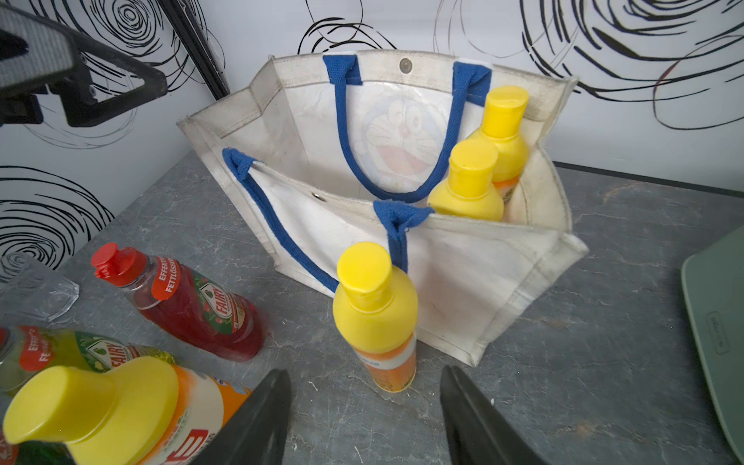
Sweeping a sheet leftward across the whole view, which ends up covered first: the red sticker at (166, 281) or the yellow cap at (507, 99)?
The yellow cap
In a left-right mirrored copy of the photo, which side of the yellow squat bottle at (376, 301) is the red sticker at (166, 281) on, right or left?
Right
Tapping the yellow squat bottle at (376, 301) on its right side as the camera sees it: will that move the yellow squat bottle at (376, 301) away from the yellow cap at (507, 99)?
Yes
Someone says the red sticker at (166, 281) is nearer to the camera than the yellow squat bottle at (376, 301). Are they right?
No
